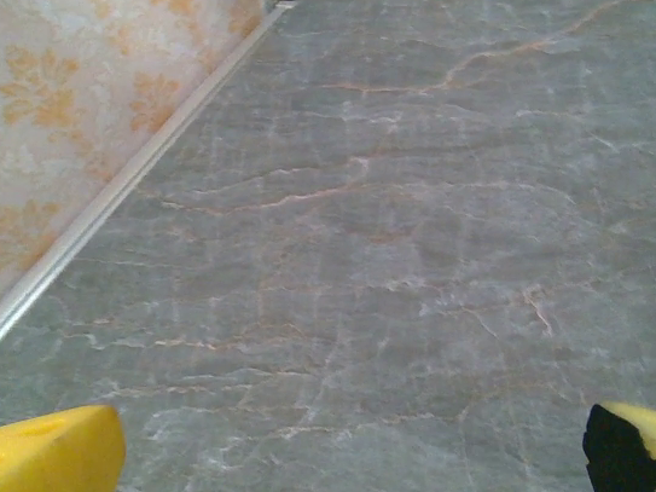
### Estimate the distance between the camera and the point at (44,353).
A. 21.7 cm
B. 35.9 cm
A

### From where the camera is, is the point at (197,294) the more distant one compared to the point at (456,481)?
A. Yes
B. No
A

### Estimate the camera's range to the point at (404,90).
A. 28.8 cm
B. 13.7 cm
A

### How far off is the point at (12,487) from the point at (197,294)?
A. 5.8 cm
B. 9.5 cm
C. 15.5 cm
C

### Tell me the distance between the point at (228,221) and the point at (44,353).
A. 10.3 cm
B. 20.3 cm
A

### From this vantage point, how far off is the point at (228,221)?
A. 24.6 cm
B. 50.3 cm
A

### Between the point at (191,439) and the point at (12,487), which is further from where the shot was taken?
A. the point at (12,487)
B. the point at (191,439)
B

